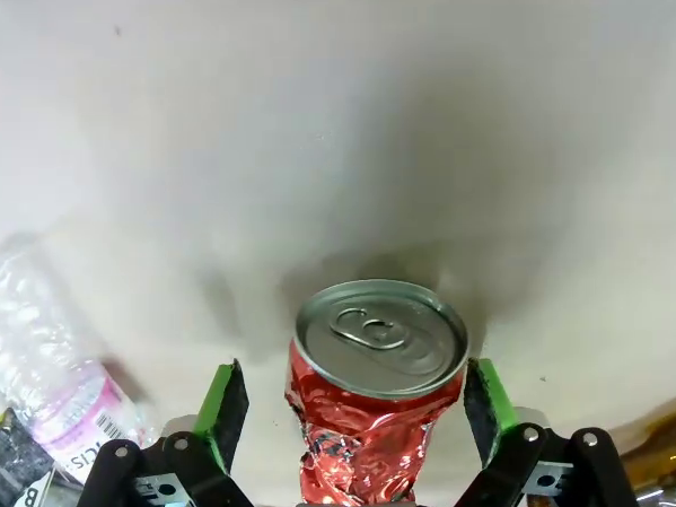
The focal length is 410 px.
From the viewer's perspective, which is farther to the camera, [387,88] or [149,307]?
[149,307]

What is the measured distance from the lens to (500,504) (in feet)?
0.22

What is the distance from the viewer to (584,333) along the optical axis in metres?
0.13

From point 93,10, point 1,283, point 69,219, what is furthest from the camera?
point 1,283

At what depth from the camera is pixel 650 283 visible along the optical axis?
0.12 m

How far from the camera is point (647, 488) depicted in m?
0.14

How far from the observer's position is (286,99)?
108mm

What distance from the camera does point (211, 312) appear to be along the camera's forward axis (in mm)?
152

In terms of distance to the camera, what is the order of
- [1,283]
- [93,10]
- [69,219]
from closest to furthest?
1. [93,10]
2. [69,219]
3. [1,283]

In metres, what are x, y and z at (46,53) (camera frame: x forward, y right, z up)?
(0.106, -0.103, 0.071)

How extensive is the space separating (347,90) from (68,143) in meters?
0.10

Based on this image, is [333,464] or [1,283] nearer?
[333,464]

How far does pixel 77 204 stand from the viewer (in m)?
0.14

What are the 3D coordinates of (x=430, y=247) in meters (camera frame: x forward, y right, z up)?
(0.125, 0.029, 0.002)

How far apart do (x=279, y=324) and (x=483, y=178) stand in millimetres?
88

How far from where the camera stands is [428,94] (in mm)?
102

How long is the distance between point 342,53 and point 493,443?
11.2 cm

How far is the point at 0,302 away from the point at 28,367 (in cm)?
4.0

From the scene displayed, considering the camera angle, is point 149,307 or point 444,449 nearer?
point 149,307

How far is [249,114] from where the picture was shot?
0.11 metres

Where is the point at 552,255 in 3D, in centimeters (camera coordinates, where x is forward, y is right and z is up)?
(12.0, 6.9, 0.0)

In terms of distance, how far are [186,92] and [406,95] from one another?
6.4cm

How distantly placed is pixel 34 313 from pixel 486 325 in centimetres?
21.6
